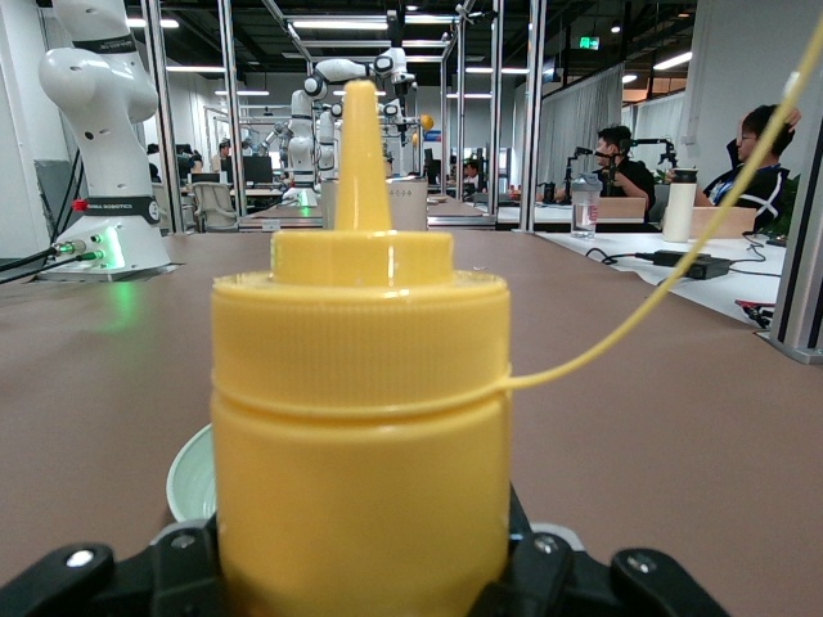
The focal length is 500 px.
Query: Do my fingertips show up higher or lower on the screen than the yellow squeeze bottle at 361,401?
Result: lower
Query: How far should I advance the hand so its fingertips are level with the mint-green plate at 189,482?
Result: ~11.5 cm
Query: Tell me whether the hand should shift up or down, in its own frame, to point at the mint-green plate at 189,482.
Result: down
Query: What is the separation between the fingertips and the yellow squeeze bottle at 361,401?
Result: ~9.3 cm
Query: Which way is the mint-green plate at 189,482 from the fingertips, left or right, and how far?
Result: 11.7 cm to the left
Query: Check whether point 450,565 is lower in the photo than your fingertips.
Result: yes
